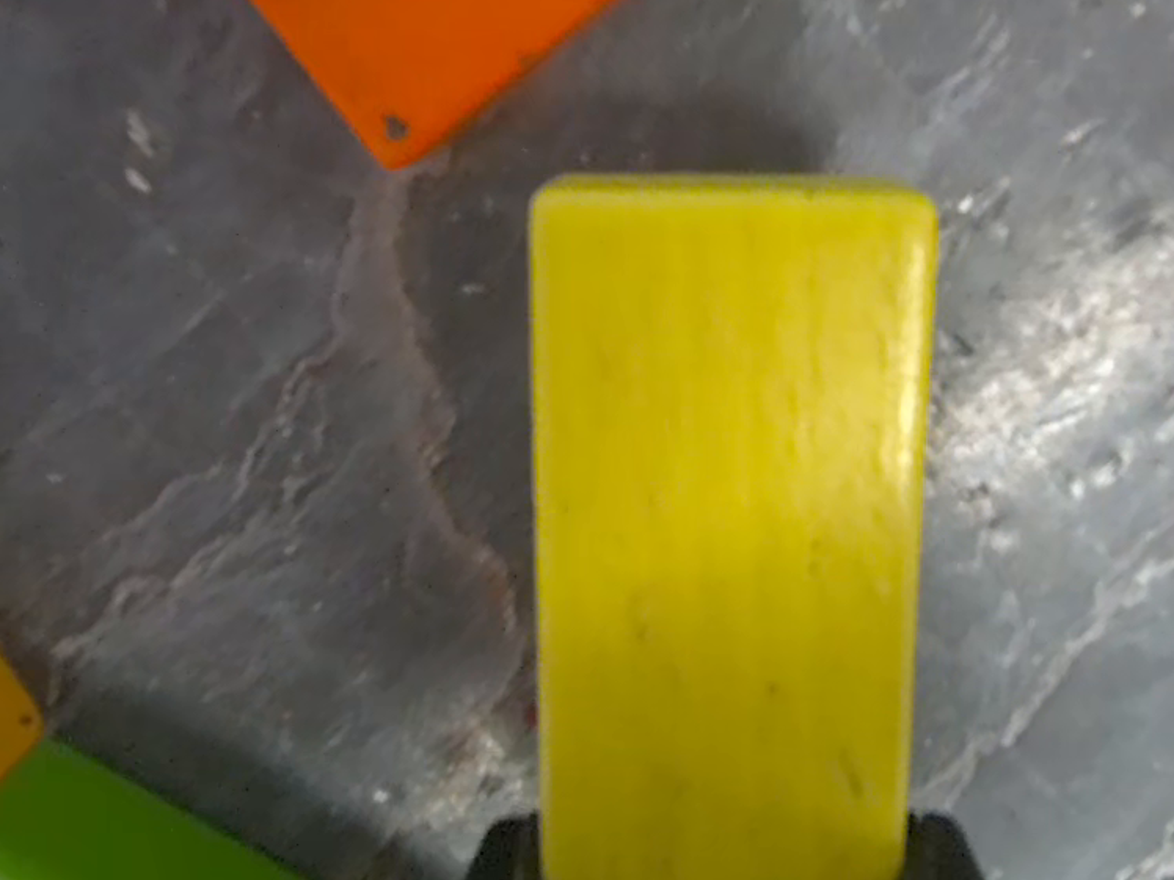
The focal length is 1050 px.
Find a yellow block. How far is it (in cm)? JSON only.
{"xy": [725, 301], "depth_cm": 7.3}
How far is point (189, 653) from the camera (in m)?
0.103
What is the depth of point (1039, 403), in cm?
10.1
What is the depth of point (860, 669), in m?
0.078
